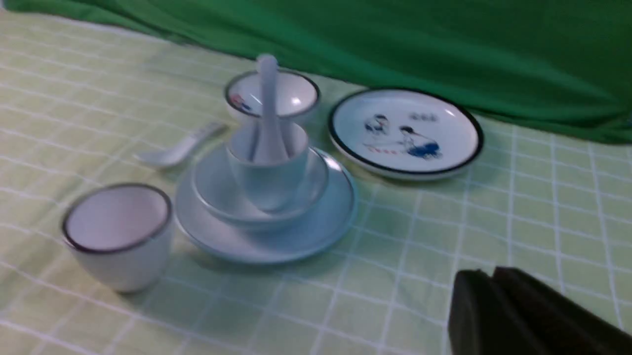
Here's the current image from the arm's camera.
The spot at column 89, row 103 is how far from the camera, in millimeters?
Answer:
The spot at column 89, row 103 sits about 576 mm away.
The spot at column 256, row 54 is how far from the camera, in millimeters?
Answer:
The spot at column 256, row 54 sits about 692 mm away.
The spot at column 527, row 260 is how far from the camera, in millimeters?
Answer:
The spot at column 527, row 260 sits about 439 mm away.
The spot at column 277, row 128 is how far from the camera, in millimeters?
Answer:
The spot at column 277, row 128 sits about 422 mm away.
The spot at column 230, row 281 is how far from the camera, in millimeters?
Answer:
The spot at column 230, row 281 sits about 393 mm away.
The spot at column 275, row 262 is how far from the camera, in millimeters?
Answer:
The spot at column 275, row 262 sits about 391 mm away.
